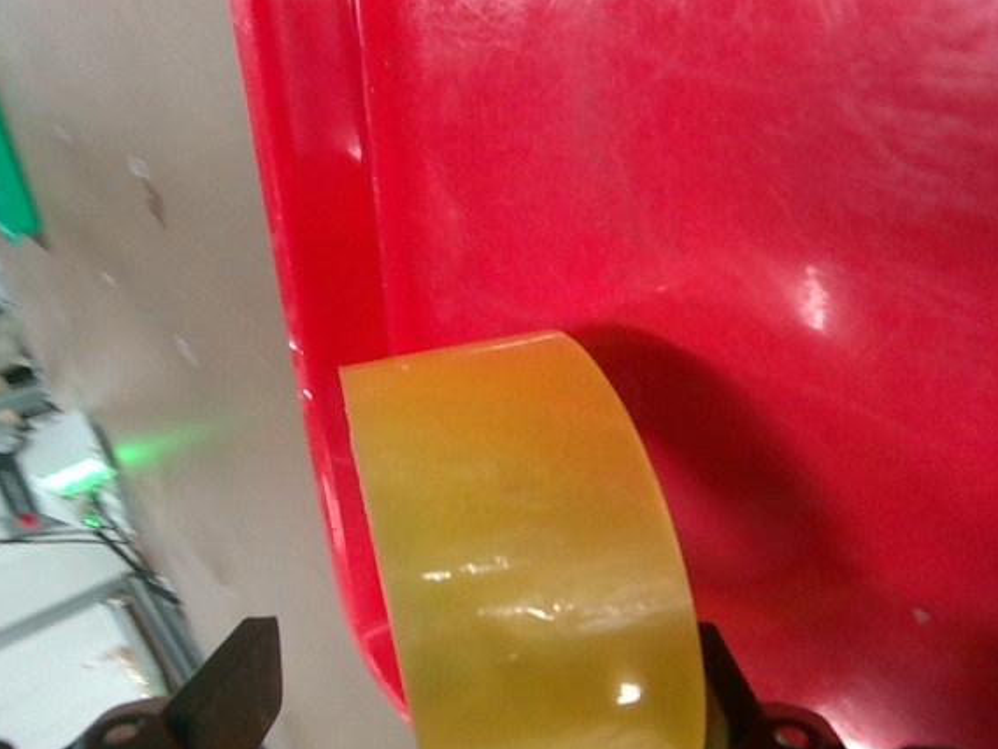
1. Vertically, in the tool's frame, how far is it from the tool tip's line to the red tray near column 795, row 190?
10.0 cm up.
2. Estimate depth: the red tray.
~12.1 cm.
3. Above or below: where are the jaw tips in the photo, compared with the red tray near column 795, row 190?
Below.
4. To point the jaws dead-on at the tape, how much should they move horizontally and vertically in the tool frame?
1.2 cm to the right / 3.0 cm up.
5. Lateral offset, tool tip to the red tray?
5.8 cm to the right.
